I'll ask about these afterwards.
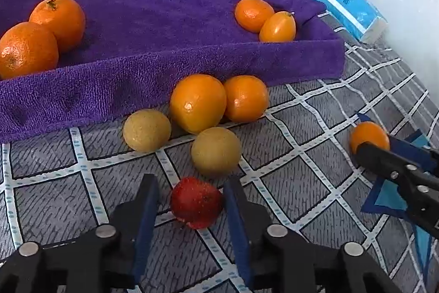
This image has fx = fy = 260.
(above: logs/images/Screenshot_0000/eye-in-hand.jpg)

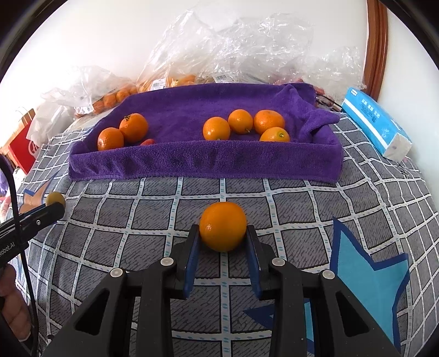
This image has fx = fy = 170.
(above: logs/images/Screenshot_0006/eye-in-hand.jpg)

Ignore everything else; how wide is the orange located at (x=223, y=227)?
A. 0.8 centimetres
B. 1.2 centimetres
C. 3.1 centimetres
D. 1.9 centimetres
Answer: C
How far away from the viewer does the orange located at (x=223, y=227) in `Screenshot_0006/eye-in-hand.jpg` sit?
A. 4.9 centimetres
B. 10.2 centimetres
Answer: B
